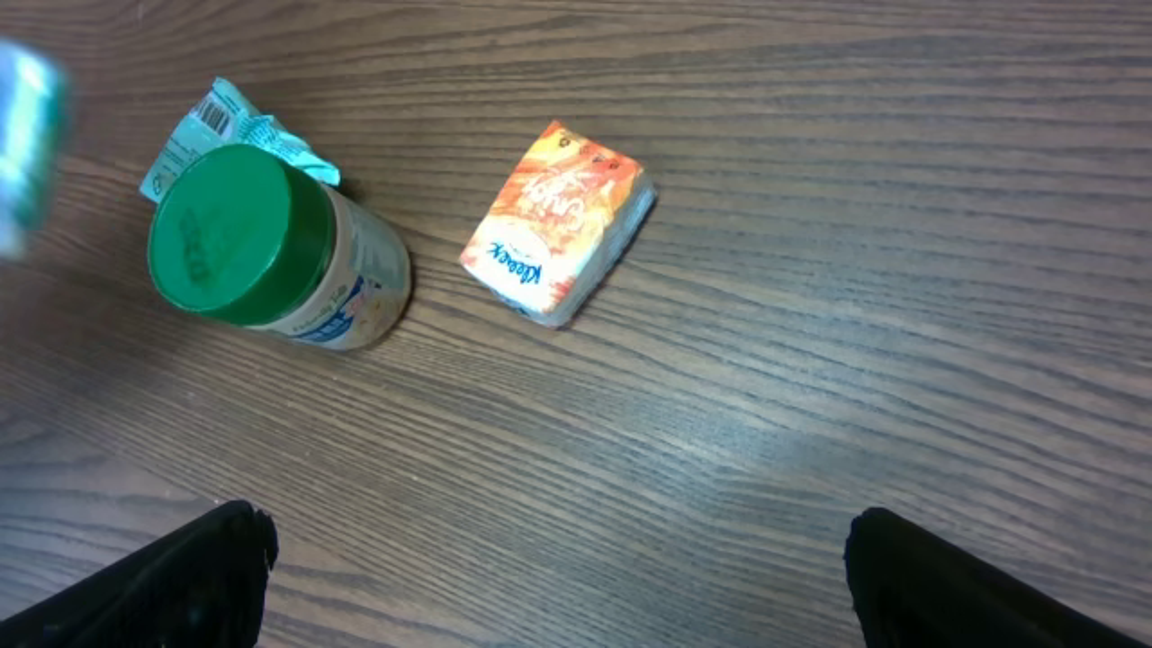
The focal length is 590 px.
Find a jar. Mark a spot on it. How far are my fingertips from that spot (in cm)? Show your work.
Where the fingertips would meet: pixel (569, 535), depth ≈ 9.5 cm
Jar: pixel (278, 261), depth ≈ 20.5 cm
Forward = object depth - fingertip depth = 20.5 - 9.5 = 11.0 cm
Right of the fingertips ≈ -10.3 cm
Down from the fingertips ≈ -5.6 cm
Straight-line distance = sqrt(forward^2 + right^2 + down^2) = sqrt(11.0^2 + (-10.3)^2 + (-5.6)^2) = 16.1 cm
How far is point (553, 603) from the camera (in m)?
0.231
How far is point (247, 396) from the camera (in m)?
0.297
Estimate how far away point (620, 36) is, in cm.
28.2
